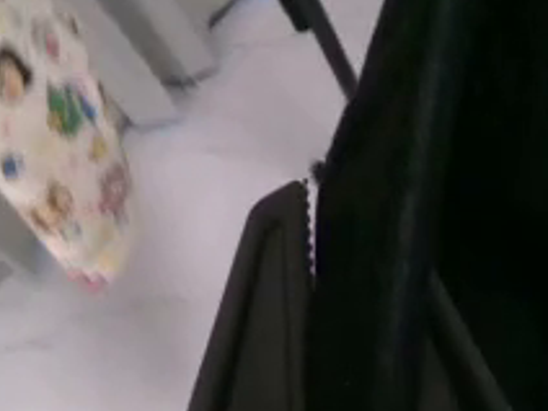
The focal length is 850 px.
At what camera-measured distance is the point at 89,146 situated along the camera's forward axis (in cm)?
72.2

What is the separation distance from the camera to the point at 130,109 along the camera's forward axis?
1.65 m

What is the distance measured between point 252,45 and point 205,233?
0.45 metres

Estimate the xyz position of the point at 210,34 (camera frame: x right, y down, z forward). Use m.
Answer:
(-0.132, -0.350, 1.750)

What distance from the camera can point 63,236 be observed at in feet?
2.32

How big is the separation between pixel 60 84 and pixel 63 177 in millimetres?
89

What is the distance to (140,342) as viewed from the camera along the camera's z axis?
4.632ft

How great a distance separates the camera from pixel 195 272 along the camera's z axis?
1454 mm

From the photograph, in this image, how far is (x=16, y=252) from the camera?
157.1cm

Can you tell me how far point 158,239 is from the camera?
4.989 feet

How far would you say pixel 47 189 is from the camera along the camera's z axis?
67.8cm

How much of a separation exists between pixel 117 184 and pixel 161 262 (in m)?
0.75

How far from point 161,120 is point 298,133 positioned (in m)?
0.31

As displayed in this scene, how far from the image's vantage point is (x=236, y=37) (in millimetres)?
1756

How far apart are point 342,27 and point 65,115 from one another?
3.402ft

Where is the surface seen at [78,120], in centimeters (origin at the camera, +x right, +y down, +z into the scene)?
(-16.8, -7.2, 72.0)

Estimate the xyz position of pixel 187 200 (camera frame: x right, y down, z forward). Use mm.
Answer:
(-161, -7, 1553)
